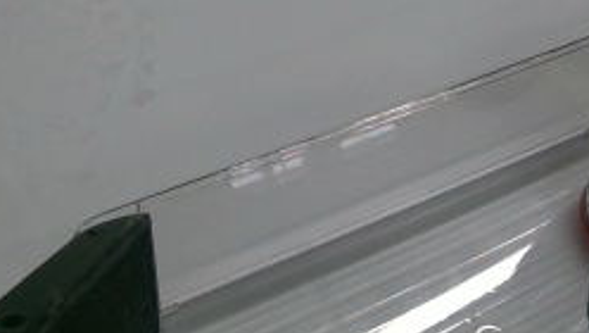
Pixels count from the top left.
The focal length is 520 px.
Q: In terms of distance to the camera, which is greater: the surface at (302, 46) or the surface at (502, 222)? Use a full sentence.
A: As for the surface at (302, 46) and the surface at (502, 222), the farther away is the surface at (302, 46).
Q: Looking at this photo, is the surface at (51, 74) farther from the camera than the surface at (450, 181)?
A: yep
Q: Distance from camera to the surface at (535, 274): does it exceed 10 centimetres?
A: yep
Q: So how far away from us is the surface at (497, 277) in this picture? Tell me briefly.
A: The depth at the surface at (497, 277) is 22.2 centimetres.
